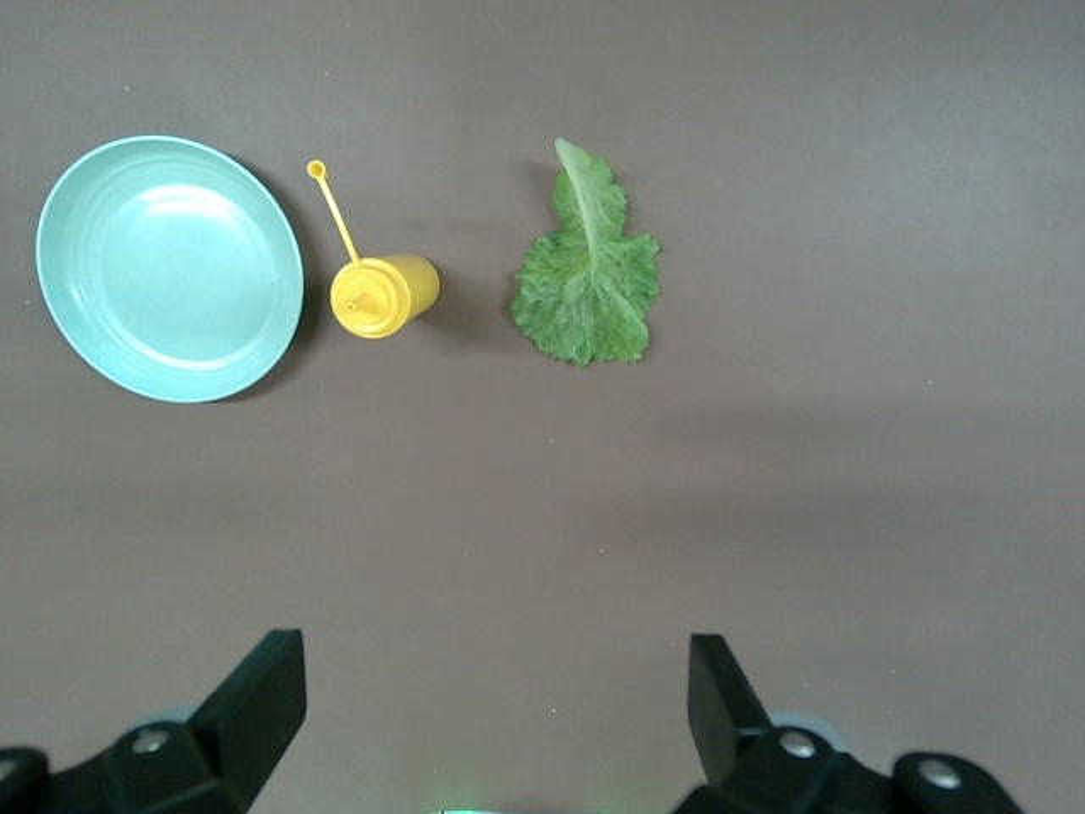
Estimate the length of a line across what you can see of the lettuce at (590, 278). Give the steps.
Actual span ~ 14.2 cm
Endpoints: (566, 362), (618, 185)
Apparent span = sqrt((618 - 566)**2 + (362 - 185)**2) = 184 px
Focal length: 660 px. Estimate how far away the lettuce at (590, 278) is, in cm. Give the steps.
Distance from the camera = focal length * actual span / apparent span = 660 * 14.2 / 184 = 50.9 cm
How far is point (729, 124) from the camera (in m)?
0.498
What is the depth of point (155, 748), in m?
0.104
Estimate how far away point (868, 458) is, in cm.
56.4
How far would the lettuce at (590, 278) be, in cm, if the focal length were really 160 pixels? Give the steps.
Distance from the camera = focal length * actual span / apparent span = 160 * 14.2 / 184 = 12.3 cm
